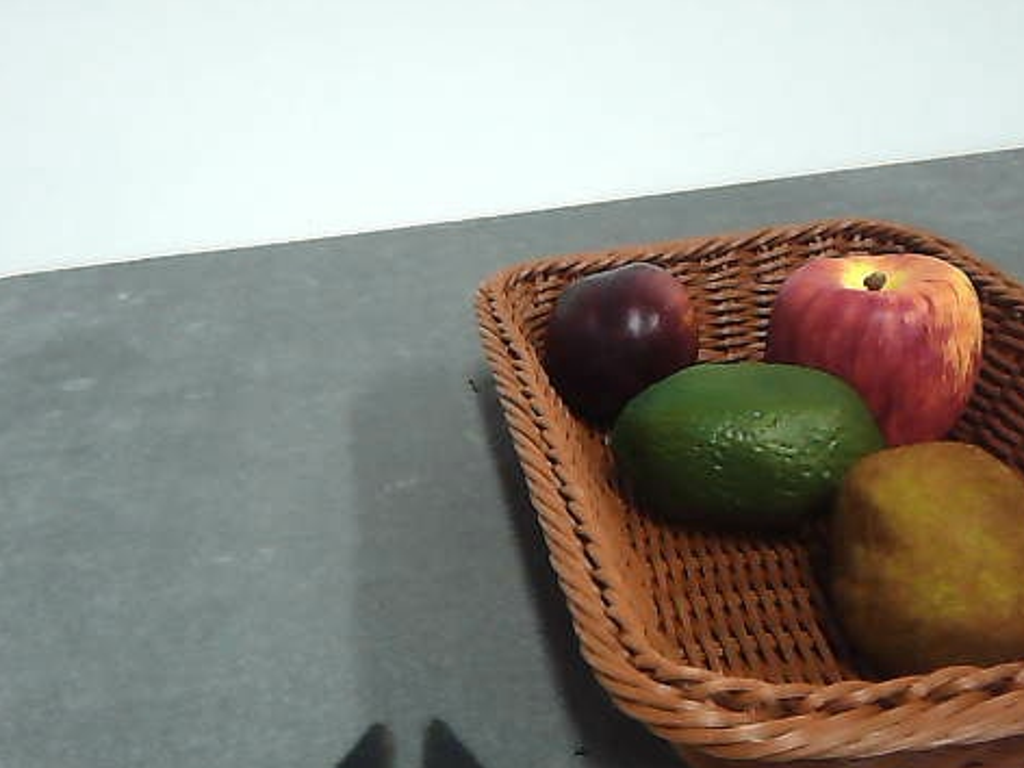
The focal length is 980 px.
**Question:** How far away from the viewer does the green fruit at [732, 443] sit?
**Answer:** 31.1 centimetres

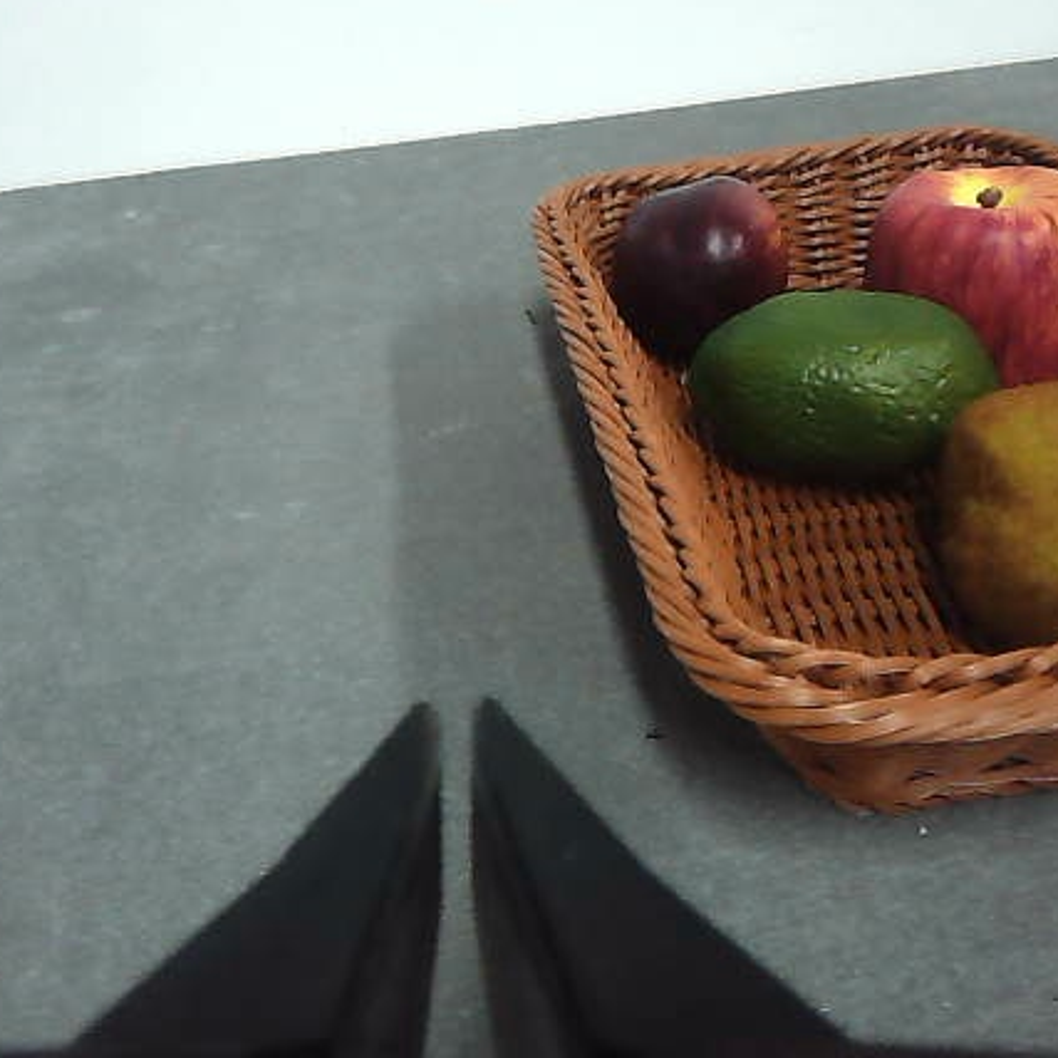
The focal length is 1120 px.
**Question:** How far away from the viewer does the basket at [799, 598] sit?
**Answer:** 30.0 centimetres

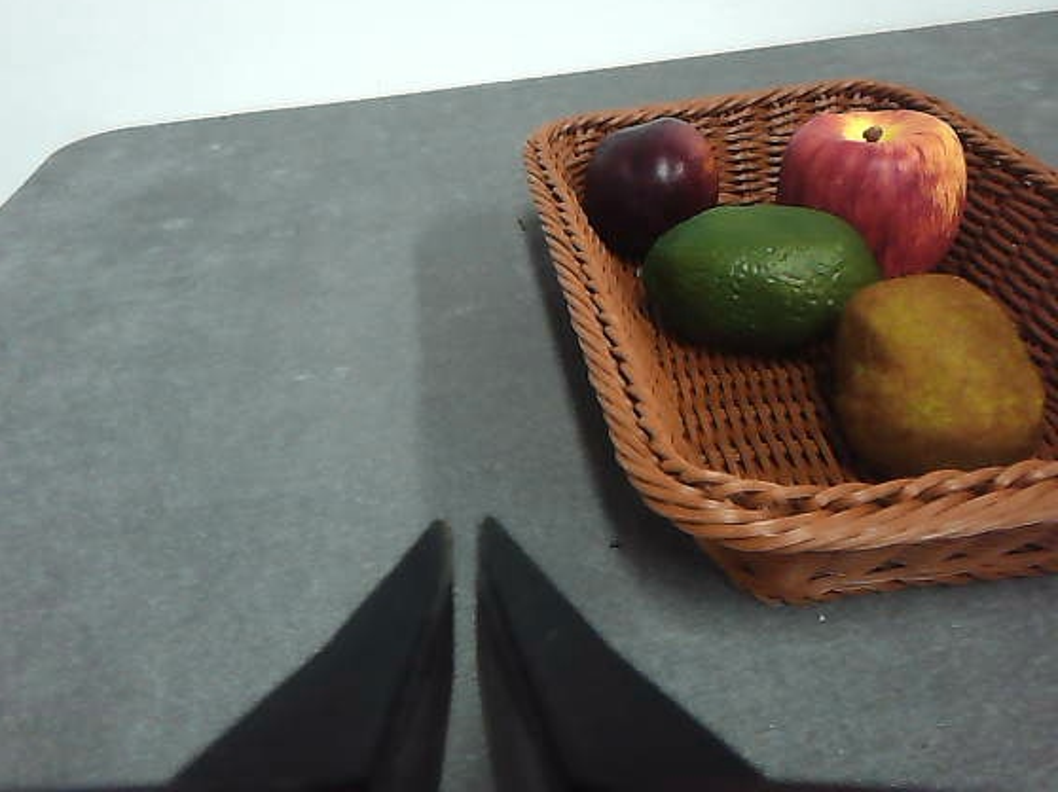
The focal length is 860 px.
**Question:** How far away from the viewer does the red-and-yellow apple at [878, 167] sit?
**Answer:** 32.6 centimetres

